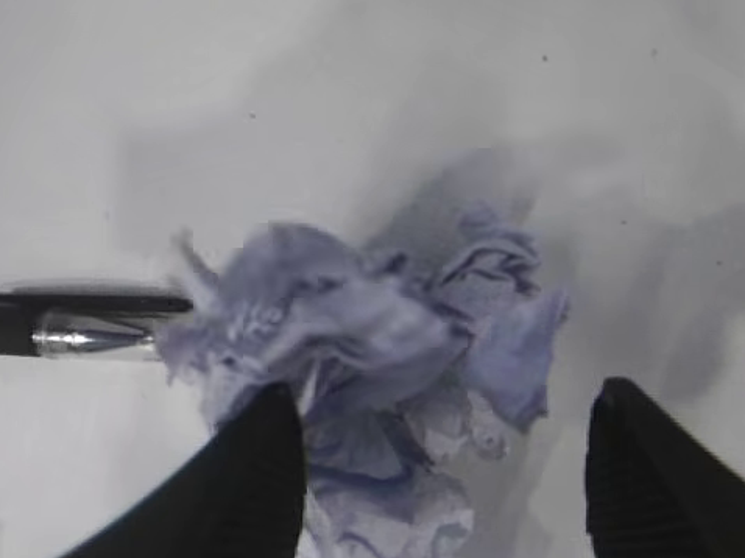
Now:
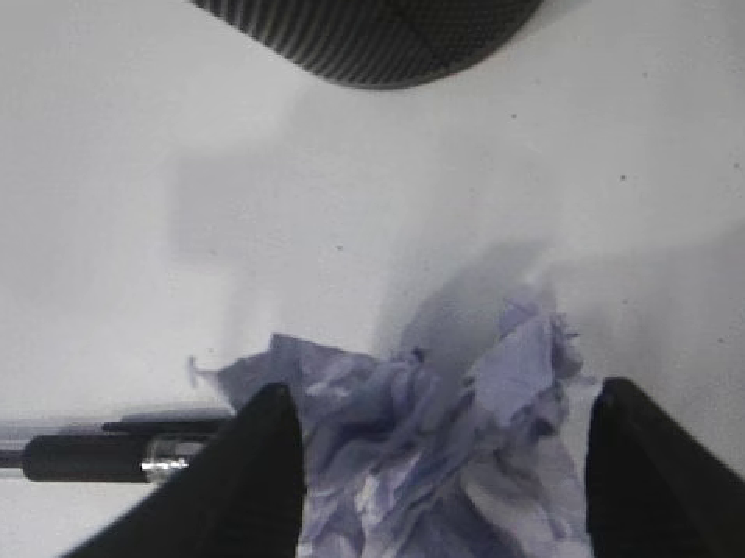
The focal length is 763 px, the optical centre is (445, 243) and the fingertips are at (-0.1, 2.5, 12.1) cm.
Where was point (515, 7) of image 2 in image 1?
out of view
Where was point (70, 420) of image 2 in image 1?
out of view
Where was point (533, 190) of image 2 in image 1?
[469, 72]
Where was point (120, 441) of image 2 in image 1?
[9, 313]
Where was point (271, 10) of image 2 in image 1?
out of view
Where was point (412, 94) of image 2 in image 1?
out of view
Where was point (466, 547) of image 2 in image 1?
[385, 435]
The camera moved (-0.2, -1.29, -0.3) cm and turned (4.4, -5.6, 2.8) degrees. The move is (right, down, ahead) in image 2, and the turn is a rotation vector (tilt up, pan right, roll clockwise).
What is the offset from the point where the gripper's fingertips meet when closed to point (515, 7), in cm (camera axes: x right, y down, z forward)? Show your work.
In image 1: out of view, so can't triangulate
Depth: about 14.8 cm
Right of the camera = (x - centre x) * depth / focal length = (515 - 445) * 14.8 / 763 = 1.4 cm
Down from the camera = (y - centre y) * depth / focal length = (7 - 243) * 14.8 / 763 = -4.6 cm
Offset = (right, down, depth) - fingertips = (1.4, -4.6, 14.8) - (-0.1, 2.5, 12.1) = (1.5, -7.1, 2.7) cm
Between the fingers? no
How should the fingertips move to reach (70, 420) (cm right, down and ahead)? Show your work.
In image 1: out of view, so can't triangulate
Depth: about 18.4 cm
Right of the camera: about -8.9 cm
Down from the camera: about 4.2 cm
Offset = (right, down, depth) - fingertips = (-8.9, 4.2, 18.4) - (-0.1, 2.5, 12.1) = (-8.8, 1.7, 6.3) cm
Between the fingers? no
